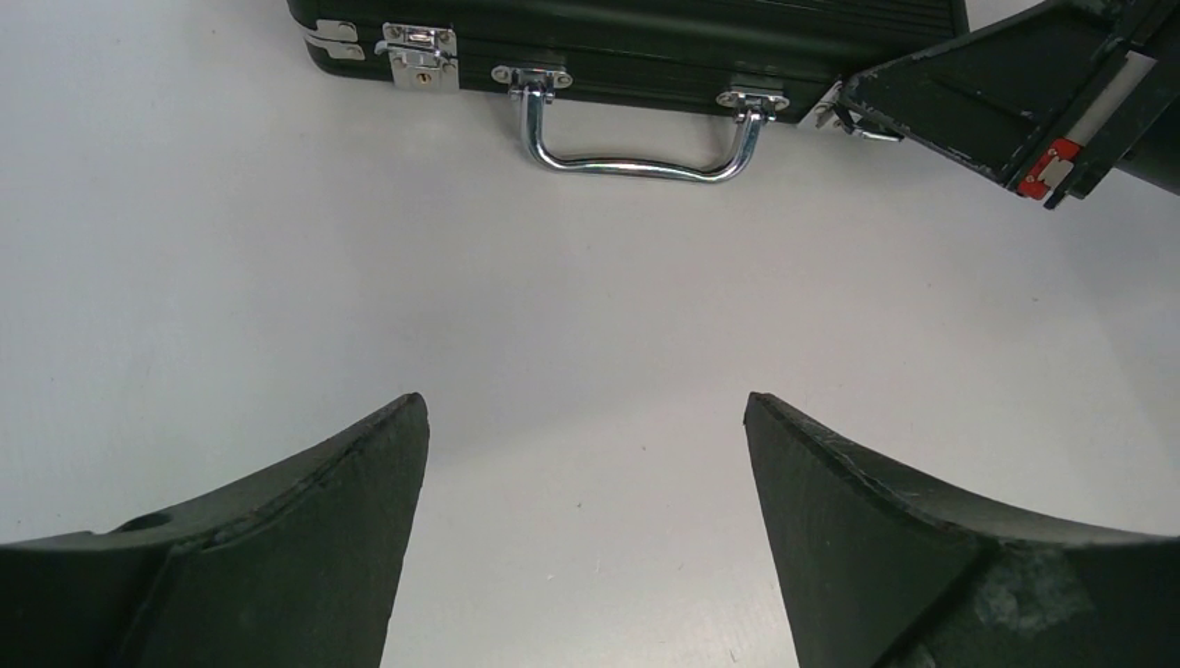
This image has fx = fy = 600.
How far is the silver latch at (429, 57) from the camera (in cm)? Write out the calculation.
Physical size ≈ 2.8 cm
Endpoints: (388, 57), (455, 57)
Apparent size = 455 - 388 = 67 px
Depth = focal length · physical size / apparent size = 600 · 2.8 / 67 = 25.1 cm
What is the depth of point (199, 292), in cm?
24.7
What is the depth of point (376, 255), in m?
0.265
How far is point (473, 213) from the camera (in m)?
0.277
